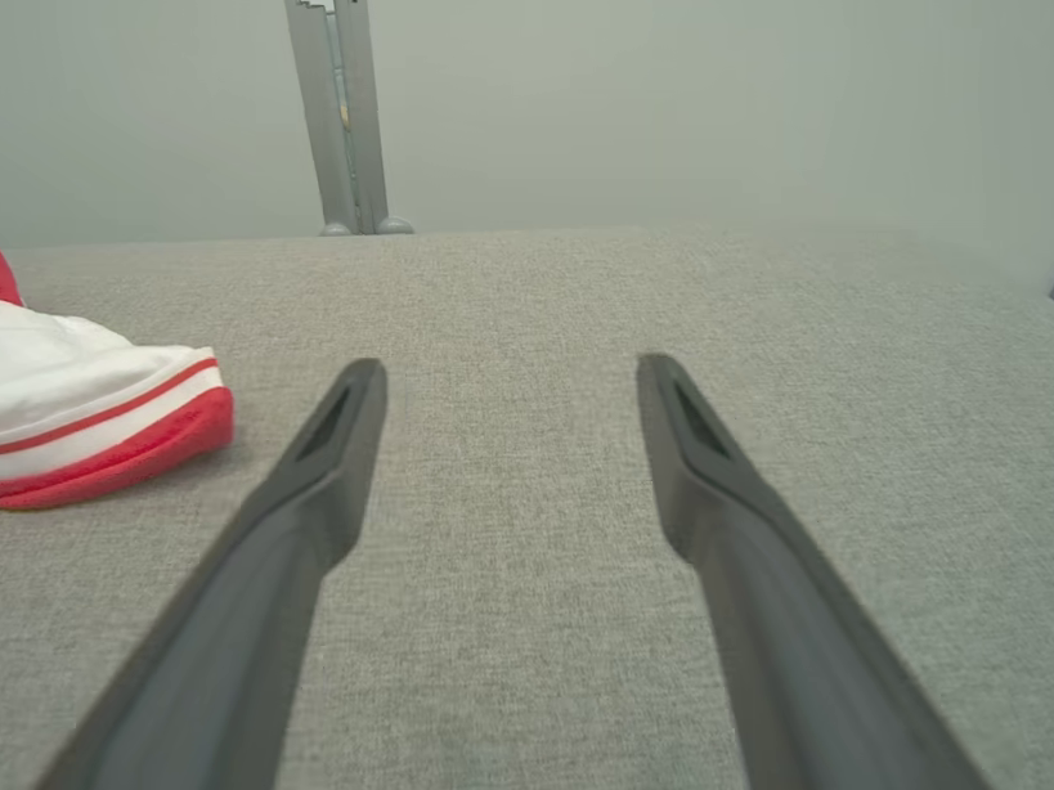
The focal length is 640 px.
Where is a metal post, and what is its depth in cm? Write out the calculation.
Position in the image: (315, 43)
Opposite edges: (293, 55), (371, 42)
Apparent span = sqrt((371 - 293)^2 + (55 - 42)^2) = 79 px
Physical span ≈ 7.9 cm
Distance = focal length * physical span / apparent span = 640 * 7.9 / 79 = 64.0 cm
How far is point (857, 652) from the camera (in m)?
0.059
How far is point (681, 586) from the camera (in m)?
0.198
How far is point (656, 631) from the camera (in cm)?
18.6
